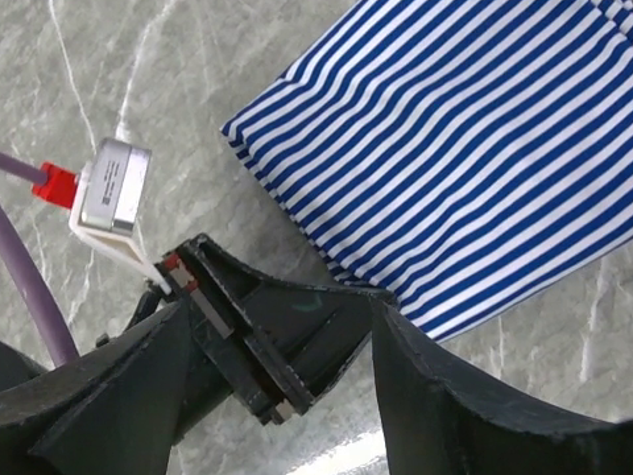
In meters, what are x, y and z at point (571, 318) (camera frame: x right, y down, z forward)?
(0.142, 0.045, 0.291)

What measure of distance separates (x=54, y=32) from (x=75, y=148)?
0.301 feet

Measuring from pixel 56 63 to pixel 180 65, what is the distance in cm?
11.3

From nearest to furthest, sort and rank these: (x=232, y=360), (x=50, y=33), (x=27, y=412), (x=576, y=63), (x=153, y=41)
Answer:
(x=27, y=412) < (x=232, y=360) < (x=576, y=63) < (x=153, y=41) < (x=50, y=33)

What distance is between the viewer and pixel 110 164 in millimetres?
231

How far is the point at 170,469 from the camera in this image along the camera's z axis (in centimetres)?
37.7

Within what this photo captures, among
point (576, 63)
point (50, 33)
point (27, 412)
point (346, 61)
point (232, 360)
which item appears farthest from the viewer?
point (50, 33)

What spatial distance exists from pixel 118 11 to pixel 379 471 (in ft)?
1.209

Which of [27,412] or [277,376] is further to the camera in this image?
[277,376]

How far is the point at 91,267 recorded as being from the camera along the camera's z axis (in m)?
0.392

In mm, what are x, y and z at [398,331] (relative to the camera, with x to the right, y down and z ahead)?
(19, 21, 118)

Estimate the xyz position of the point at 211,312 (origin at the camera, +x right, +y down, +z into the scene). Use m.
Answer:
(-0.049, 0.035, 0.239)

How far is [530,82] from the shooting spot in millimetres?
279

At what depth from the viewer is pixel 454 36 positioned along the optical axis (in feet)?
0.950

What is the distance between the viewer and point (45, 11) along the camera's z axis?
39.6 centimetres

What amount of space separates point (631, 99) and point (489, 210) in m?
0.086

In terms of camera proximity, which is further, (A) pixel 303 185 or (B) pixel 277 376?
(A) pixel 303 185

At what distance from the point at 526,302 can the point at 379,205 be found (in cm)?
10.1

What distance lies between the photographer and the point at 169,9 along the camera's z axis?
362mm

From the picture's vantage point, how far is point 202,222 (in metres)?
0.361

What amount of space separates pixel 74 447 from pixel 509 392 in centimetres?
6.8

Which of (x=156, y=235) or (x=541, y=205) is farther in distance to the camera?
(x=156, y=235)

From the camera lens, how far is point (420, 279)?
0.295 metres
